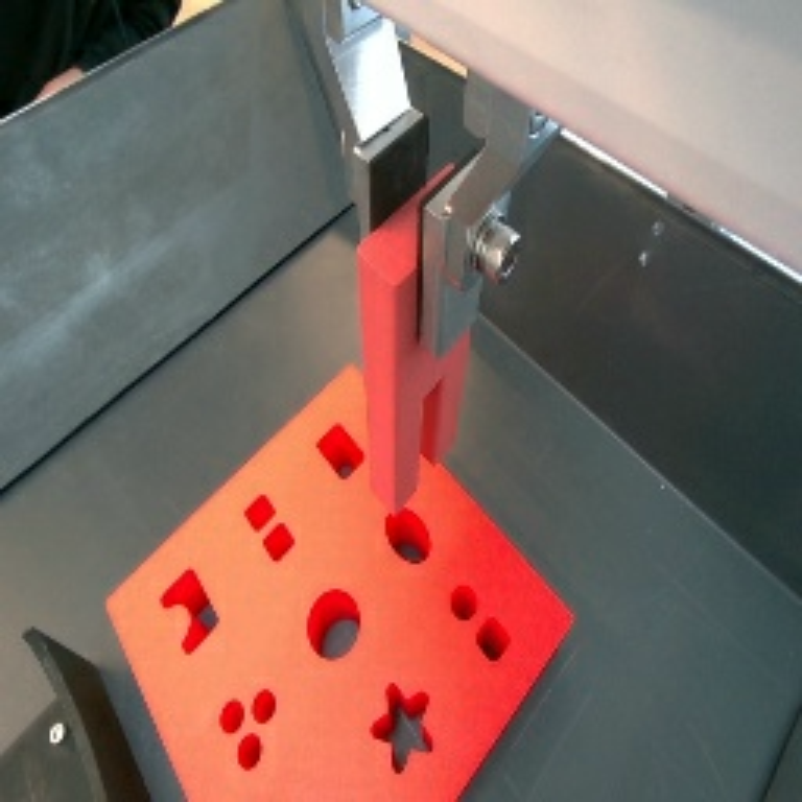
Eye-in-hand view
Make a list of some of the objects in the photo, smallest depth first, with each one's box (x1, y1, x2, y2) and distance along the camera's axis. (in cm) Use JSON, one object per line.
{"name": "red board with holes", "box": [110, 370, 570, 802], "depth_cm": 32.1}
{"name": "black plastic bracket", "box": [0, 630, 150, 802], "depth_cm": 33.9}

